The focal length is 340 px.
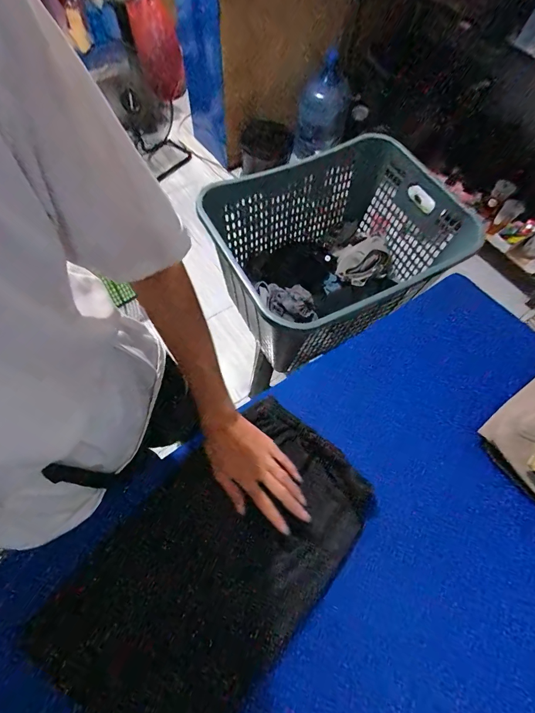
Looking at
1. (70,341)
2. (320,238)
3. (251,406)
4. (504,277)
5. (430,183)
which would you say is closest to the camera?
(70,341)

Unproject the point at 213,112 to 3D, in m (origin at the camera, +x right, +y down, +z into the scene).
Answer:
(-0.304, -1.381, 1.940)

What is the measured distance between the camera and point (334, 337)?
2.725 feet

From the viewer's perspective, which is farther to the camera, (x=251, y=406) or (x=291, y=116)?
(x=291, y=116)

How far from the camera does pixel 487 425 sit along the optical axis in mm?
560

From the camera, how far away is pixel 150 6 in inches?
78.17

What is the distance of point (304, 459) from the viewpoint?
53.3 cm

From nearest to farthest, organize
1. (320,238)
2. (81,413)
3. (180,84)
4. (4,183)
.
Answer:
1. (4,183)
2. (81,413)
3. (320,238)
4. (180,84)

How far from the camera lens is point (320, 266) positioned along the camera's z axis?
1.026 m

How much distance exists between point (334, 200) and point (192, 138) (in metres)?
1.501

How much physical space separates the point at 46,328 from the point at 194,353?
19.9cm

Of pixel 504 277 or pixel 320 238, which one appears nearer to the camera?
pixel 320 238

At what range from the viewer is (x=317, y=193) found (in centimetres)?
97.7

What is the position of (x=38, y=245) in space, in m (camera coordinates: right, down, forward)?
(-0.155, -0.075, 0.232)

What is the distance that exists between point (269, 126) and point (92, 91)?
53.82 inches

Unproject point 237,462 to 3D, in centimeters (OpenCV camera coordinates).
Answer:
(-4.1, 14.6, 47.2)

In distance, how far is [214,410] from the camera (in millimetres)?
469

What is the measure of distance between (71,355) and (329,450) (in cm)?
37.4

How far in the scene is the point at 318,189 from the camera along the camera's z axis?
3.165ft

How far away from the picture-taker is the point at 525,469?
52.6 cm

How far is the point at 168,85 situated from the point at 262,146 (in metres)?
1.183

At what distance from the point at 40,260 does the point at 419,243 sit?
36.91 inches

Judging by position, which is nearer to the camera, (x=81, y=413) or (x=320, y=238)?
(x=81, y=413)
